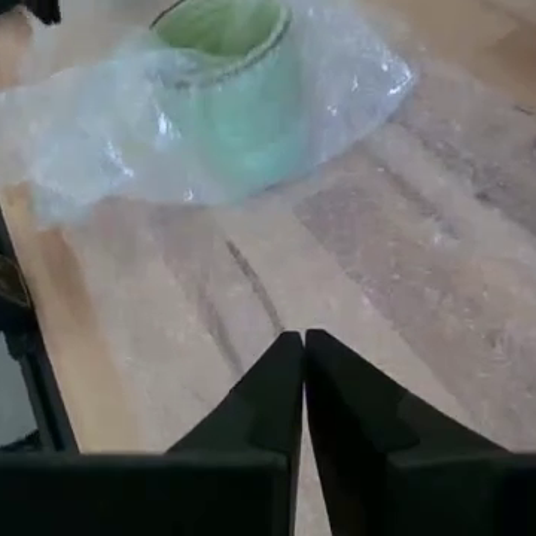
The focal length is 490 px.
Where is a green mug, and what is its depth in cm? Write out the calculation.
Position in the image: (233, 101)
Opposite edges: (161, 105), (302, 89)
Span in the image = sqrt((302 - 161)^2 + (105 - 89)^2) = 142 px
Actual span: about 8.0 cm
Depth = focal length * actual span / span in the image = 490 * 8.0 / 142 = 27.6 cm
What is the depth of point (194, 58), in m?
0.249
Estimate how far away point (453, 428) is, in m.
0.064
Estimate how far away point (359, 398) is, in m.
0.072
